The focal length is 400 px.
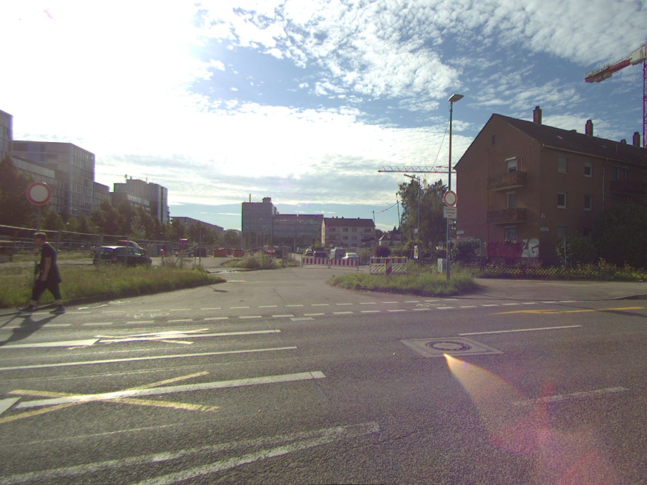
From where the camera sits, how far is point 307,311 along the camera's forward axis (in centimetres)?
970

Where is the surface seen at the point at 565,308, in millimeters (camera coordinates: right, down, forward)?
(6163, 1615, 9770)

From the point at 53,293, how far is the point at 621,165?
42.4m

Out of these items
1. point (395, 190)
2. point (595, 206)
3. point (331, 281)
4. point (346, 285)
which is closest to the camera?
point (346, 285)

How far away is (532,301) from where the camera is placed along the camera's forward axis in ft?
36.2

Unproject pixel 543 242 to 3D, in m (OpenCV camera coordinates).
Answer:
(17.29, 0.01, 30.27)

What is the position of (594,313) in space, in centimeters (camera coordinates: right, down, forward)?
(645, 163, 905)

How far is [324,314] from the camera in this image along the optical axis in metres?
9.17

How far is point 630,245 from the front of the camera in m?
27.0

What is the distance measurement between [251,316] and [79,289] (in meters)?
6.07

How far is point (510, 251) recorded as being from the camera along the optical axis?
1273 inches

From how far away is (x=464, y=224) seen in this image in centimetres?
3722

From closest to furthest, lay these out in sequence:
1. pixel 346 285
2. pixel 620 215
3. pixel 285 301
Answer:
1. pixel 285 301
2. pixel 346 285
3. pixel 620 215

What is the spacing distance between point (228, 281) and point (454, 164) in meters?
27.4

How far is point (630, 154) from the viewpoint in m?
38.2

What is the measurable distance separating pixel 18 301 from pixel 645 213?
3538 cm

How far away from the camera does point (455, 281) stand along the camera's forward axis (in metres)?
14.6

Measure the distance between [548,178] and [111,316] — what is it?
31874 mm

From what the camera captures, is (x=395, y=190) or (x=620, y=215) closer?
(x=620, y=215)

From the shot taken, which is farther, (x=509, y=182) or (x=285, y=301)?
(x=509, y=182)

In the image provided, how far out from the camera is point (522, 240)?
102 feet

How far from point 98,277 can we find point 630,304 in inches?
628
